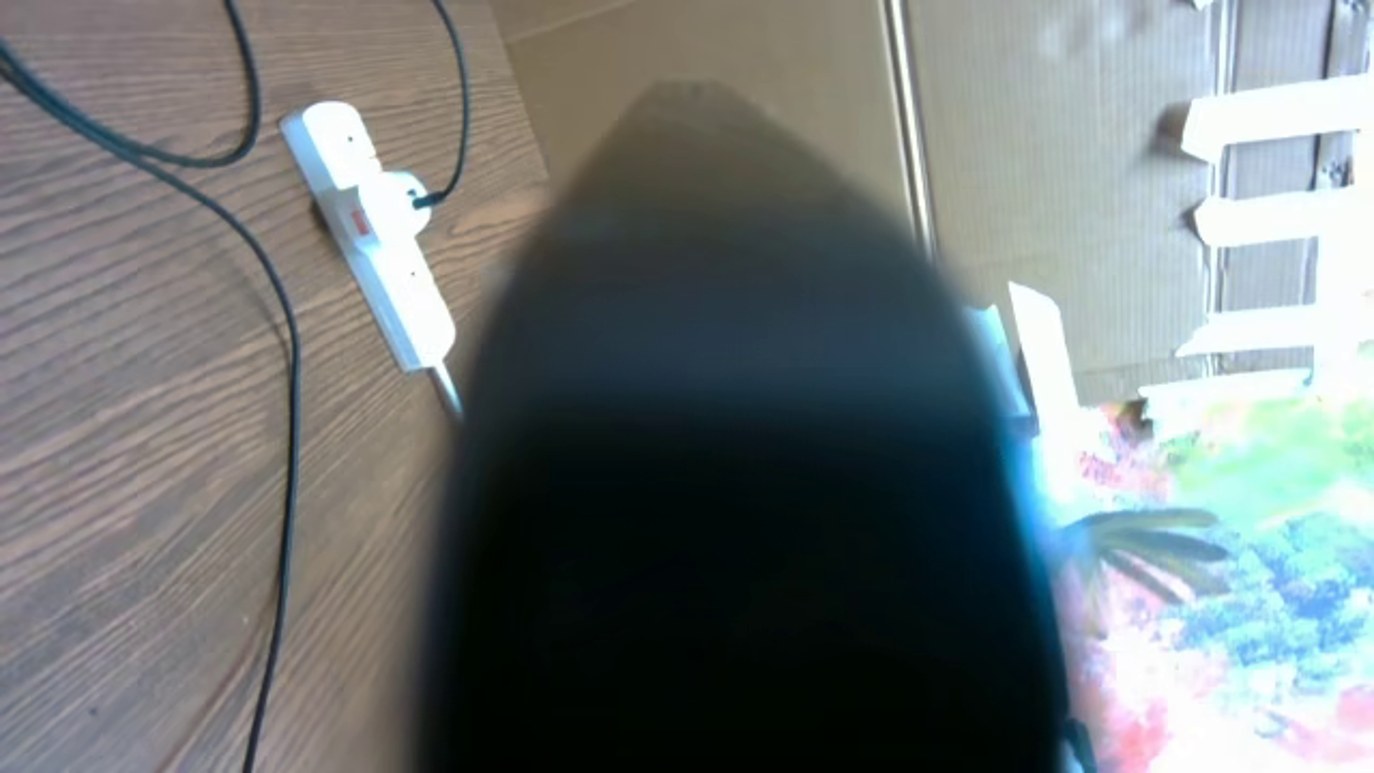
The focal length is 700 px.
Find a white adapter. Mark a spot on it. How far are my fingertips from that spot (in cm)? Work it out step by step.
Where the fingertips would meet: at (681, 635), depth ≈ 9.5 cm
White adapter: at (366, 196), depth ≈ 48.9 cm
Forward = object depth - fingertip depth = 48.9 - 9.5 = 39.4 cm
Right of the fingertips ≈ -22.6 cm
Down from the fingertips ≈ -16.9 cm
Straight-line distance = sqrt(forward^2 + right^2 + down^2) = sqrt(39.4^2 + (-22.6)^2 + (-16.9)^2) = 48.5 cm
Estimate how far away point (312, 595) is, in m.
0.454
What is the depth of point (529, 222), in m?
0.815
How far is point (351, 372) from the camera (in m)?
0.516
